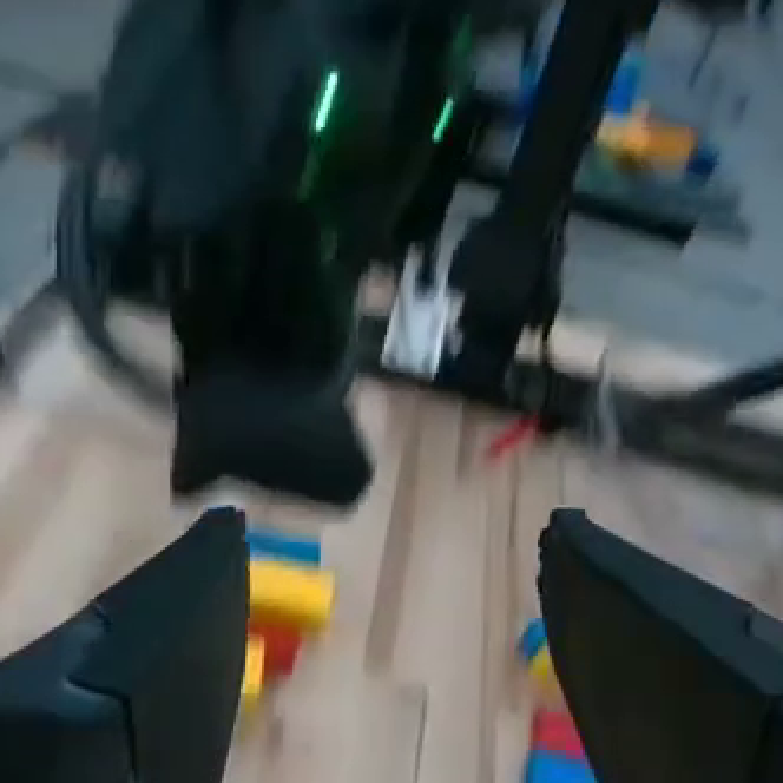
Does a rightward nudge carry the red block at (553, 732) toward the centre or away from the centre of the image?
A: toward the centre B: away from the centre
B

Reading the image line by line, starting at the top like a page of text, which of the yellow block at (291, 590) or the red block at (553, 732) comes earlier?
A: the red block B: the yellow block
B

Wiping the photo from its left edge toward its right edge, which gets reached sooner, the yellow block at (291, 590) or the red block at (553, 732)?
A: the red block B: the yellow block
B

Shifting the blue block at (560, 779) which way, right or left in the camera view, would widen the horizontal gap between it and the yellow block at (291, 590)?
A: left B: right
B

